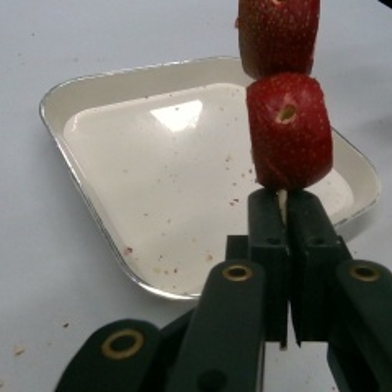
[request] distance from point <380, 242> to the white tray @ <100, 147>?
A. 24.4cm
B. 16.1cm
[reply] B.
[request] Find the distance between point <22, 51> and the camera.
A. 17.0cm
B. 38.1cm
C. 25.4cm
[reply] C.
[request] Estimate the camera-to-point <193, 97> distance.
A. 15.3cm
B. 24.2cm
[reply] B.
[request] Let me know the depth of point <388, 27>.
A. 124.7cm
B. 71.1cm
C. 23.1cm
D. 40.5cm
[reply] D.
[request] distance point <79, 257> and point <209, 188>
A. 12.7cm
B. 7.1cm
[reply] B.
